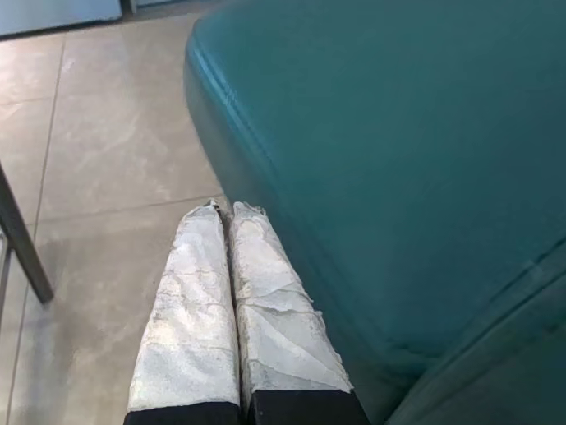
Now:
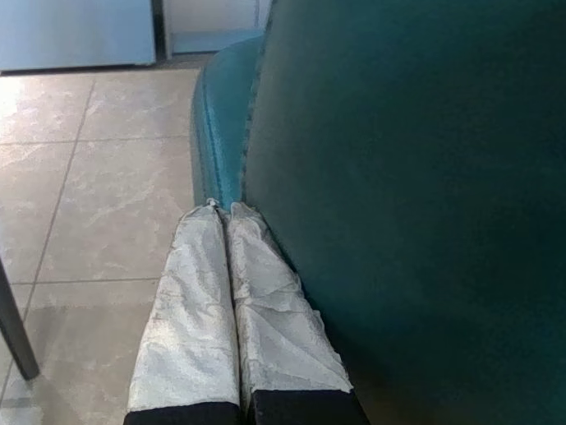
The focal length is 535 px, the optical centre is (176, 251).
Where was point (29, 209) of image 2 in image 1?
[21, 160]
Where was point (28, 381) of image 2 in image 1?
[44, 304]
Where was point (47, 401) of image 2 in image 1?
[64, 318]
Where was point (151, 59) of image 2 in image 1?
[117, 14]
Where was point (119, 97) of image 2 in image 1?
[91, 52]
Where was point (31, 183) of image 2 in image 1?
[18, 139]
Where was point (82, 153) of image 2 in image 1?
[63, 106]
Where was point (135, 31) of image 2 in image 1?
out of view
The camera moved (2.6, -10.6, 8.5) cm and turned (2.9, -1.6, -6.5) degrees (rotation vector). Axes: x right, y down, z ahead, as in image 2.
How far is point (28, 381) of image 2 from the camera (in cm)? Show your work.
Same point in image 1: (44, 304)
Lens distortion: small
With the camera's turn undone = (44, 304) rotated by (-2.9, 1.6, 6.5) degrees = (52, 317)
Parallax in y = 317 − 381 = -64 px
Pixels from centre = 317 − 251 = 66 px
Depth = (focal length × move down − pixels from centre × move ahead) / parallax = (535 × (-10.6) − 66 × 8.5) / (-64) = (-5671 − 561) / (-64) = -6232 / (-64) = 97.4 cm
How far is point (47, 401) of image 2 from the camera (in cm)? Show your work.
Same point in image 1: (64, 318)
Lens distortion: small
With the camera's turn undone = (64, 318) rotated by (-2.9, 1.6, 6.5) degrees = (70, 333)
Parallax in y = 333 − 401 = -68 px
Pixels from centre = 333 − 251 = 82 px
Depth = (focal length × move down − pixels from centre × move ahead) / parallax = (535 × (-10.6) − 82 × 8.5) / (-68) = (-5671 − 697) / (-68) = -6368 / (-68) = 93.6 cm
